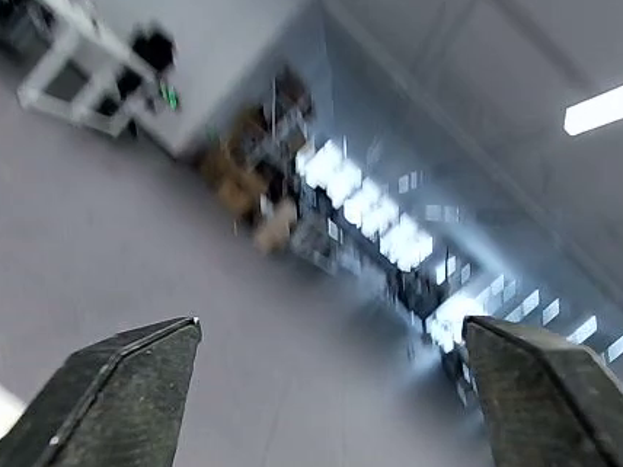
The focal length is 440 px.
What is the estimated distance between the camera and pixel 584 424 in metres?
0.054

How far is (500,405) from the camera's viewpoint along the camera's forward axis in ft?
0.257

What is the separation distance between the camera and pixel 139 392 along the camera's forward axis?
0.240 feet

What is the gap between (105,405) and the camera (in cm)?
6.3

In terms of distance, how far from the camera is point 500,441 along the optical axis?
0.078 metres

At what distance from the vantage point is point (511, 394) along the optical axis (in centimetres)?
7.3

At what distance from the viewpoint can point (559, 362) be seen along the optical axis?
0.208 ft

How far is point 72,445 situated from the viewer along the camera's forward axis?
0.185ft

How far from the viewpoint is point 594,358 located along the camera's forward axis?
64mm
